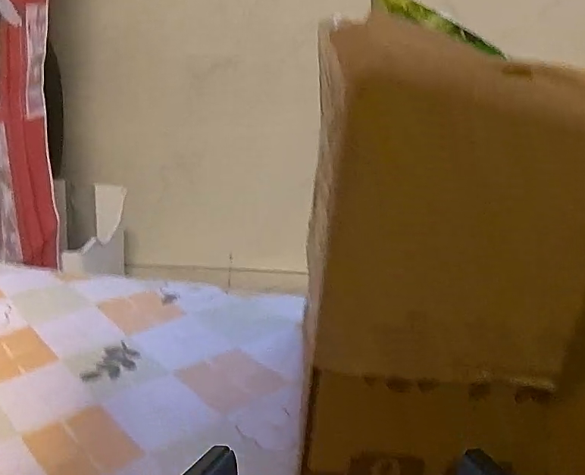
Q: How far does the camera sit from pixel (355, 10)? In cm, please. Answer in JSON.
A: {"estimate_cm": 127.9}
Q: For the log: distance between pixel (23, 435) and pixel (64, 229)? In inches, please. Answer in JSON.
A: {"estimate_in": 34.4}
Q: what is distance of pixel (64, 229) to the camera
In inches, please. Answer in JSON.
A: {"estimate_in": 43.2}
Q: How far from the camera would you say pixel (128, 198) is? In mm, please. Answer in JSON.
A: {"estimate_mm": 1410}
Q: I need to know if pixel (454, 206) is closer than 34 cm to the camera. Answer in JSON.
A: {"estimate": true}
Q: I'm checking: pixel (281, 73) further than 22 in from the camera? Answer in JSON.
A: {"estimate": true}
